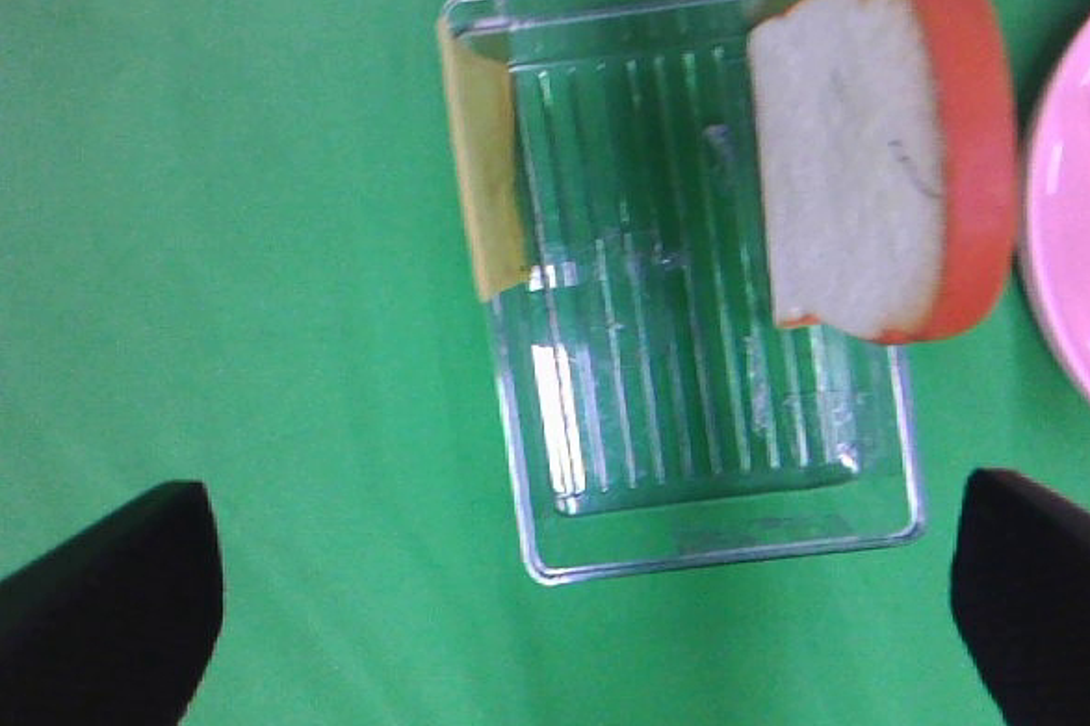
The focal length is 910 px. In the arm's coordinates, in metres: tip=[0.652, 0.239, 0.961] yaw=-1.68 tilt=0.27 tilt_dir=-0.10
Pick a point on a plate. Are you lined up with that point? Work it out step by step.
Plate: at (1079, 246)
Going straight down, the gripper lands at: (576, 328)
Offset right in the picture: about 0.183 m
Offset up in the picture: about 0.035 m
Picture right, in the arm's axes = (cos(yaw), sin(yaw)) = (cos(-1.68), sin(-1.68)) = (-0.109, -0.994)
Picture up, in the arm's axes = (-sin(yaw), cos(yaw)) = (0.994, -0.109)
Move = offset right * picture right + offset up * picture up = 0.183 * (-0.109, -0.994) + 0.035 * (0.994, -0.109) = (0.015, -0.186) m
Goal = tip + move = (0.652, 0.239) + (0.015, -0.186) = (0.667, 0.053) m
Distance to move = sqrt(0.015^2 + (-0.186)^2) = 0.187 m
Lined up (within 0.02 m)? 0.187 >= 0.02, so no
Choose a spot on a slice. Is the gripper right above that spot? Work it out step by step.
Slice: at (881, 78)
Going straight down, the gripper lands at: (576, 328)
Offset right in the picture: about 0.076 m
Offset up in the picture: about 0.079 m
Picture right, in the arm's axes = (cos(yaw), sin(yaw)) = (cos(-1.68), sin(-1.68)) = (-0.109, -0.994)
Picture up, in the arm's axes = (-sin(yaw), cos(yaw)) = (0.994, -0.109)
Move = offset right * picture right + offset up * picture up = 0.076 * (-0.109, -0.994) + 0.079 * (0.994, -0.109) = (0.070, -0.084) m
Goal = tip + move = (0.652, 0.239) + (0.070, -0.084) = (0.722, 0.155) m
Distance to move = sqrt(0.070^2 + (-0.084)^2) = 0.109 m
Lined up (within 0.02 m)? 0.109 >= 0.02, so no
